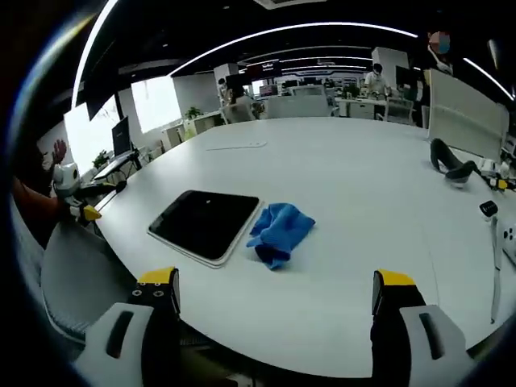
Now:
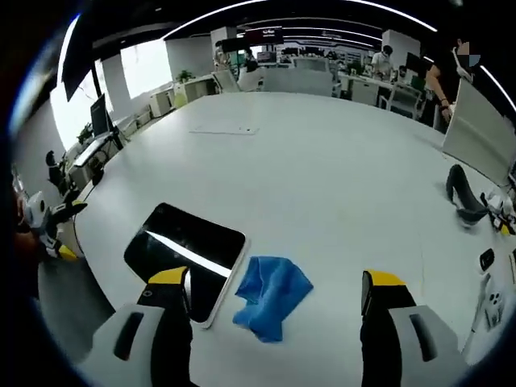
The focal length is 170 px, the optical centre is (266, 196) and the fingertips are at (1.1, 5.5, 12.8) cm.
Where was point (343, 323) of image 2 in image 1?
[348, 256]
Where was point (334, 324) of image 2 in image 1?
[340, 256]
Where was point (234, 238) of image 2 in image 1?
[248, 203]
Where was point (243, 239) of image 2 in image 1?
[256, 201]
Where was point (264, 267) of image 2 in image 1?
[273, 208]
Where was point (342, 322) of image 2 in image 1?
[347, 254]
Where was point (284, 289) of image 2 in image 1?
[291, 223]
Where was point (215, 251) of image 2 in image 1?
[232, 213]
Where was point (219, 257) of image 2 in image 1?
[235, 216]
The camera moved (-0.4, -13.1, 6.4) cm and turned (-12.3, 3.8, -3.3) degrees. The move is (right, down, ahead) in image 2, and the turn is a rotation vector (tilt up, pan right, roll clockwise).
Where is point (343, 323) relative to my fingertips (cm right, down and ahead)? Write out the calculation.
Same point in image 1: (348, 256)
Lens distortion: too large to triangulate
Depth by eye ≈ 15.9 cm
Right of the camera ≈ 10.0 cm
Down from the camera ≈ 16.7 cm
Offset = (right, down, depth) - fingertips = (10.0, 16.7, 15.9) - (1.1, 5.5, 12.8) = (8.9, 11.2, 3.1) cm
Would the fingertips close on that exact spot? no
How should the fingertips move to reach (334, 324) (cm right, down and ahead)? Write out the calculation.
Same point in image 1: (340, 256)
Lens distortion: too large to triangulate
Depth by eye ≈ 16.0 cm
Right of the camera ≈ 8.9 cm
Down from the camera ≈ 16.6 cm
Offset = (right, down, depth) - fingertips = (8.9, 16.6, 16.0) - (1.1, 5.5, 12.8) = (7.8, 11.1, 3.2) cm
Would the fingertips close on that exact spot? no
